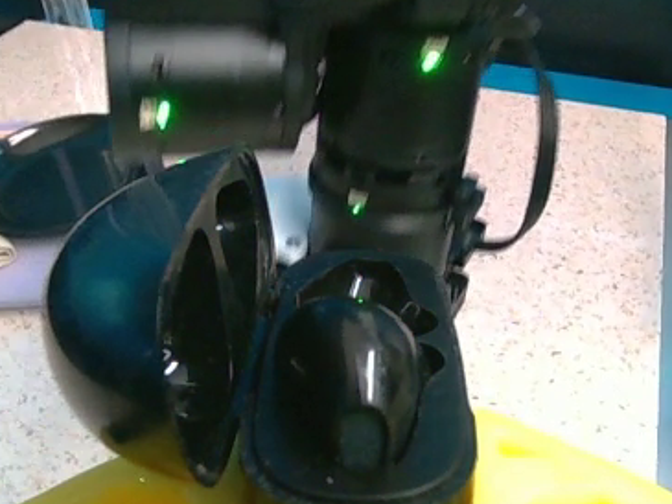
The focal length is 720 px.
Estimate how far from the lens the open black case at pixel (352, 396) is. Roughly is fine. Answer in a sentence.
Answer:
It's about 6 cm away.
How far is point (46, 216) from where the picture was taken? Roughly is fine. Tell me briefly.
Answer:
52 cm, roughly.
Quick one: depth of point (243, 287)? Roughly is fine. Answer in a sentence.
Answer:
The depth is 9 cm.
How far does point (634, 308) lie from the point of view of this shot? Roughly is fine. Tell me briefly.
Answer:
Depth: 45 cm.
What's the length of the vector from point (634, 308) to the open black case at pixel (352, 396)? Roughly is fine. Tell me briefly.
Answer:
Somewhere around 43 cm.
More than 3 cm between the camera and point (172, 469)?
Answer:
Yes
